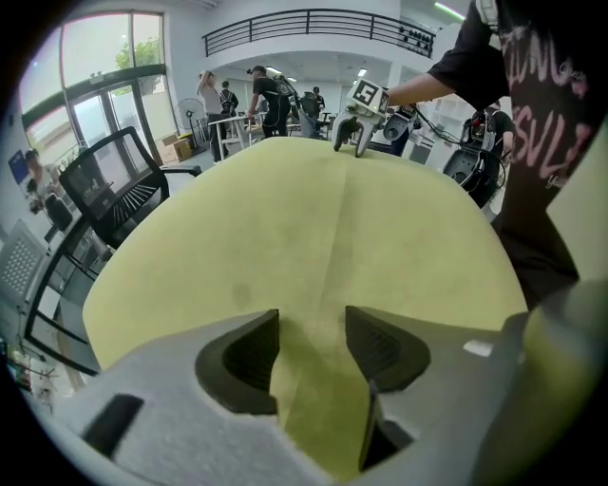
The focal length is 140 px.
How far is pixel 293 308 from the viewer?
101 mm

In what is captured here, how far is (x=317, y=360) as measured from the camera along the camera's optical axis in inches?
3.22

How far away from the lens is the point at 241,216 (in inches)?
5.43

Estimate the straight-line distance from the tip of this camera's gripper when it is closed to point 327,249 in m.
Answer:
0.048

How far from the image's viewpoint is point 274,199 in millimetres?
153

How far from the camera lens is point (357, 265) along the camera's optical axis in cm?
13.4

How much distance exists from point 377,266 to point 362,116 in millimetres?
368

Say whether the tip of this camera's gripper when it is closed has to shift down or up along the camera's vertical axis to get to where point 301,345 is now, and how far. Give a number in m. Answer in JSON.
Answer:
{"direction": "down", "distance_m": 0.021}

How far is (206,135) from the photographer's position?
2.893 meters

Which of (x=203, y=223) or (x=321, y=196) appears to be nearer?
(x=203, y=223)

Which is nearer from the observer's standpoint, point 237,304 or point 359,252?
point 237,304

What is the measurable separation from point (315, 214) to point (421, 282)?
15.0 cm

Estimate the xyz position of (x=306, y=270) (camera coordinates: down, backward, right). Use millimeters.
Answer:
(24, -115, -3)

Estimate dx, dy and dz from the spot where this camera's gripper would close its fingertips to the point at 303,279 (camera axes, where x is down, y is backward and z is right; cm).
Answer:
(-2.2, -0.2, -1.3)

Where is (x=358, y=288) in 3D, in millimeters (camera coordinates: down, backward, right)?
(46, -130, 47)

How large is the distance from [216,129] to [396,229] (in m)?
2.735

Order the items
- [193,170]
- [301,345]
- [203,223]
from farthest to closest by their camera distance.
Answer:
[193,170] → [203,223] → [301,345]

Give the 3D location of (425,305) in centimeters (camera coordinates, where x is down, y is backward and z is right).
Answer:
(6.7, -11.7, 11.8)

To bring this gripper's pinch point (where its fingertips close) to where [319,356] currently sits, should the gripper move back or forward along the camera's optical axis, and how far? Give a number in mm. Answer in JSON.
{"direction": "back", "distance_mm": 26}

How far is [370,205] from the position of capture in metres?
0.210

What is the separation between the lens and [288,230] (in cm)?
13.2

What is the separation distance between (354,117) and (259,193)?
341 millimetres

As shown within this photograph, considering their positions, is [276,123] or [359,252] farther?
[276,123]

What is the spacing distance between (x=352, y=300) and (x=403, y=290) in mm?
54

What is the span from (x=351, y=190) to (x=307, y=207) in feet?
0.363

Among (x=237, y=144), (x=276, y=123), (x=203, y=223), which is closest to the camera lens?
(x=203, y=223)

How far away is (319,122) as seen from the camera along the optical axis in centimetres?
294.5
